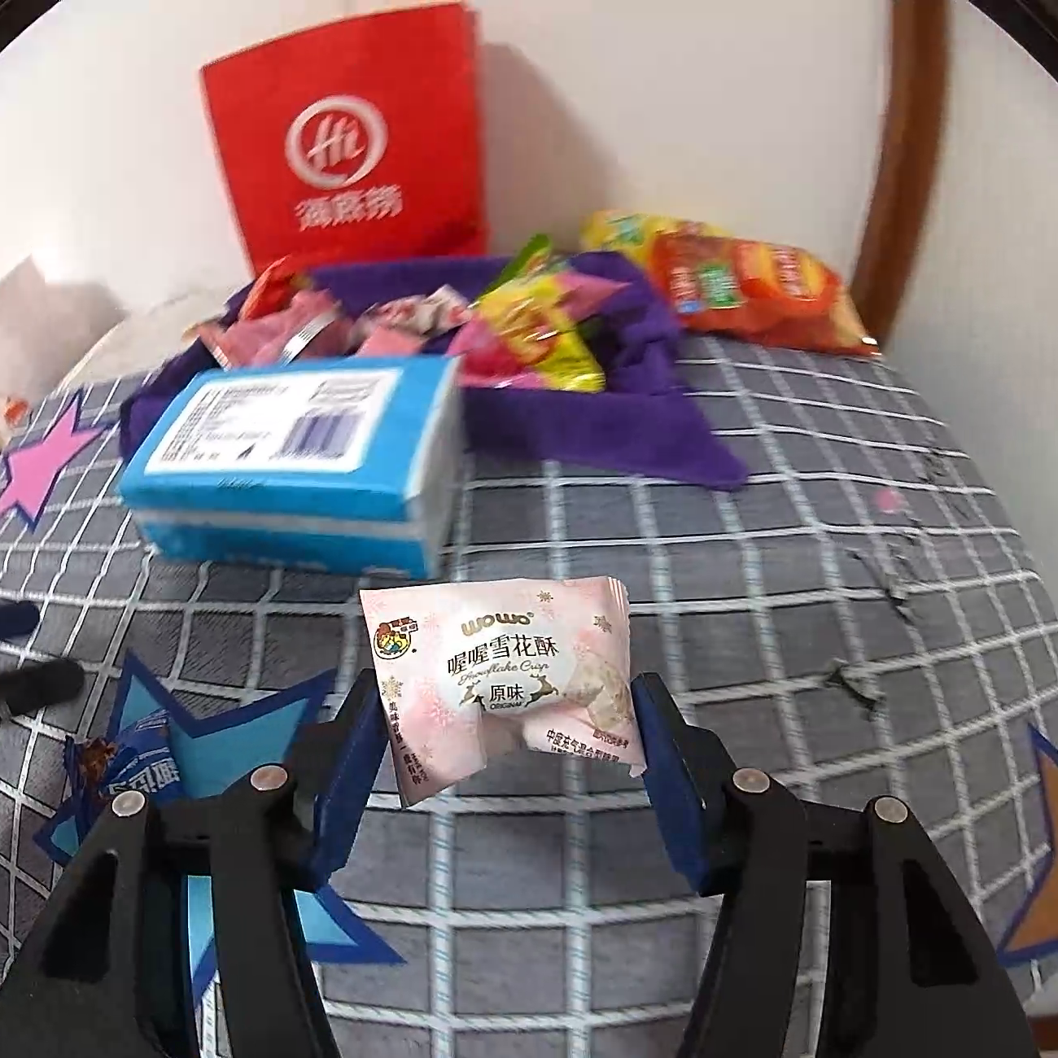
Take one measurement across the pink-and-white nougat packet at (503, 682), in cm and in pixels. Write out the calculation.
Actual size ~ 5.5 cm
Endpoints: (380, 700), (630, 665)
Apparent size = sqrt((630 - 380)**2 + (700 - 665)**2) = 252 px
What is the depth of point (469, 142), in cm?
29.9
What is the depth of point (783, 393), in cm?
29.3
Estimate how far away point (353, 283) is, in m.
0.37
